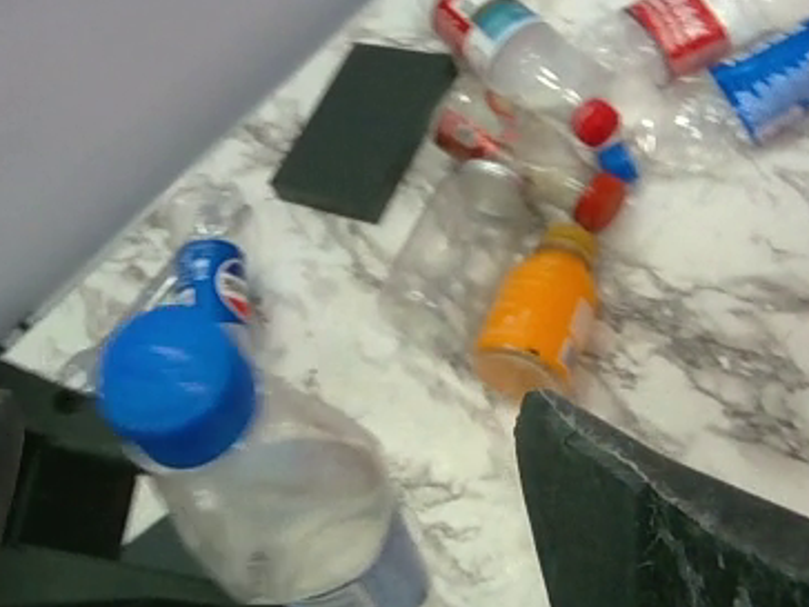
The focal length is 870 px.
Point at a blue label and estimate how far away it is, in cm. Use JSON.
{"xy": [787, 76], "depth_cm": 57.7}
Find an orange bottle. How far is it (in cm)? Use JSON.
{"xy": [541, 316], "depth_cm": 53.9}
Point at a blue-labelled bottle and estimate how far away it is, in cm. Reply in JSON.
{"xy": [274, 483], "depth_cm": 19.1}
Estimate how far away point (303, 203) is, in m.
0.728
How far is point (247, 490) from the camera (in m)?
0.189
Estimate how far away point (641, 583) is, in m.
0.096
